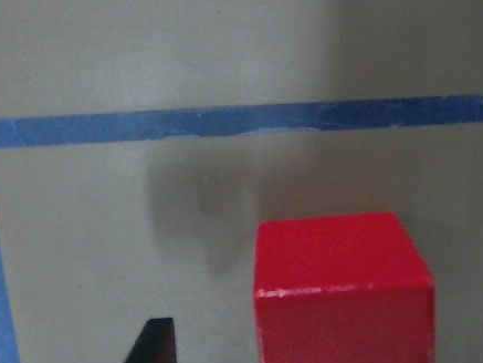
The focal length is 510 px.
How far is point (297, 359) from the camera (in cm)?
13.9
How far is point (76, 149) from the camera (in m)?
0.17
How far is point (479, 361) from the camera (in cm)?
19.9
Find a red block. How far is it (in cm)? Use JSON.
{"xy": [345, 296], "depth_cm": 13.6}
